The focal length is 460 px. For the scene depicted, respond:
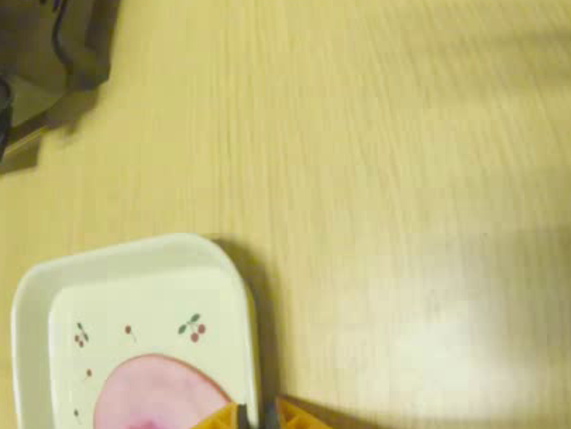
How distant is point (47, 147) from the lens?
0.780ft

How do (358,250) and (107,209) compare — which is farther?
(107,209)

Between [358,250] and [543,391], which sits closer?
[543,391]

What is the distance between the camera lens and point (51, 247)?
210mm

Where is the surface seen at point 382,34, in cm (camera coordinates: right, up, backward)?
(3.6, 7.3, -14.8)

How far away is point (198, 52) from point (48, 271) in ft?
0.432

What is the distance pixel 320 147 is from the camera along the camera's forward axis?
0.488 feet

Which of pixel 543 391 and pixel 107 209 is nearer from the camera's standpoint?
pixel 543 391

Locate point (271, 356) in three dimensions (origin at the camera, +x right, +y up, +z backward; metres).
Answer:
(-0.004, -0.051, -0.137)

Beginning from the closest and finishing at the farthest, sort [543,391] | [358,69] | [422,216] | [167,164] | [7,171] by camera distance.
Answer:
[543,391]
[422,216]
[358,69]
[167,164]
[7,171]

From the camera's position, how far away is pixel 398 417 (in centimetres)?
11.3

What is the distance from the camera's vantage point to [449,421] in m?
0.106

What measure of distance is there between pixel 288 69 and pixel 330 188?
0.190ft

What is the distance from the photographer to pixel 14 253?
22.9cm

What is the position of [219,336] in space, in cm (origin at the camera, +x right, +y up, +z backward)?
(-2.2, -4.7, -14.6)

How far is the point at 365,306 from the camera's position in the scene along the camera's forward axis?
0.128m

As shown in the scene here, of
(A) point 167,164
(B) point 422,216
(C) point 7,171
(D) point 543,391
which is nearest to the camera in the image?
(D) point 543,391

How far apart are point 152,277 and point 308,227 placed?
0.217 ft

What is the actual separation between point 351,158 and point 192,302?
7.9cm

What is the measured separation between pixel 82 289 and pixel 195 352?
0.232ft

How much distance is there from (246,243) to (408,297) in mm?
59

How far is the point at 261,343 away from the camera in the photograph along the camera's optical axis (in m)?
0.140

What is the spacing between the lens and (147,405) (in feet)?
0.488
